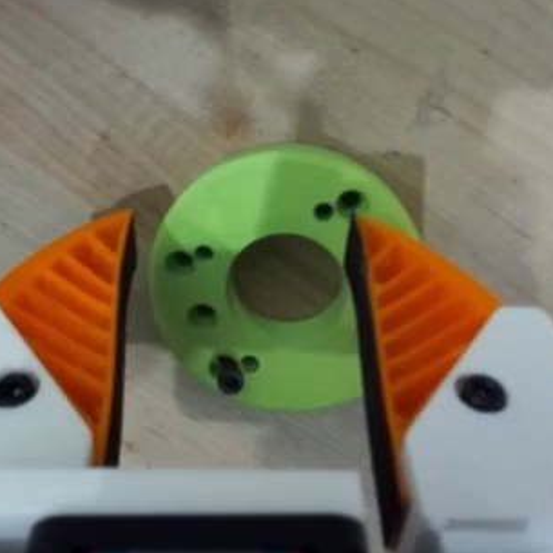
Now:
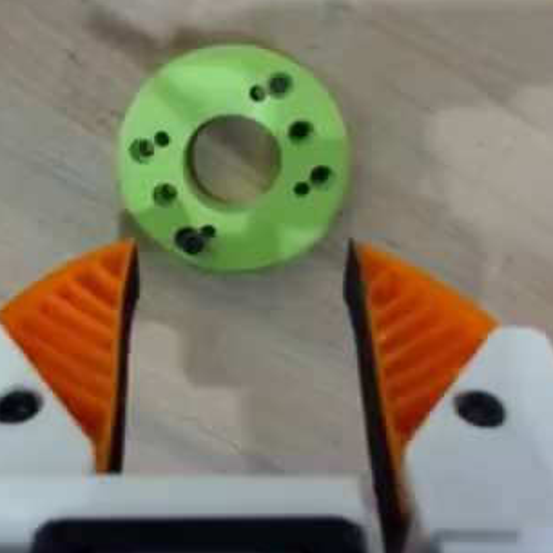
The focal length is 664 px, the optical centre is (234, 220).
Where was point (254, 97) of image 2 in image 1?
[320, 215]
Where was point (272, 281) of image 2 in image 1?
[319, 410]
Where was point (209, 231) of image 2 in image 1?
[251, 362]
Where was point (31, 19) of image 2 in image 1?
[60, 91]
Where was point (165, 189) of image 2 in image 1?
[203, 309]
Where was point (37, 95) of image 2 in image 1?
[61, 178]
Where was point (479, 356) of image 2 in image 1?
on the gripper
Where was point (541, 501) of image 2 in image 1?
on the gripper
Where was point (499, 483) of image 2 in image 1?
on the gripper
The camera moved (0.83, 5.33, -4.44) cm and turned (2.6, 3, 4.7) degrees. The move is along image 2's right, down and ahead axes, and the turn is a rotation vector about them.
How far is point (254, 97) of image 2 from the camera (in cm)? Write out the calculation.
In image 1: (320, 215)
Lens distortion: small
With the camera's turn undone = (320, 215) rotated by (-2.6, -3, -4.7) degrees = (285, 239)
Disparity in y = 239 - 97 = 142 px
Pixels from centre = 239 - 220 = 19 px
Depth = (focal length · move down - pixels from centre · move ahead) / disparity = (664 · 5.33 - 19 · (-4.44)) / 142 = (3539.12 - (-84.36)) / 142 = 3623.48 / 142 = 25.5 cm
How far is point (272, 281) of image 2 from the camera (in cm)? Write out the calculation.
In image 1: (319, 410)
Lens distortion: small
With the camera's turn undone = (319, 410) rotated by (-2.6, -3, -4.7) degrees = (301, 435)
Disparity in y = 435 - 281 = 154 px
Pixels from centre = 435 - 220 = 215 px
Depth = (focal length · move down - pixels from centre · move ahead) / disparity = (664 · 5.33 - 215 · (-4.44)) / 154 = (3539.12 - (-954.6)) / 154 = 4493.72 / 154 = 29.2 cm
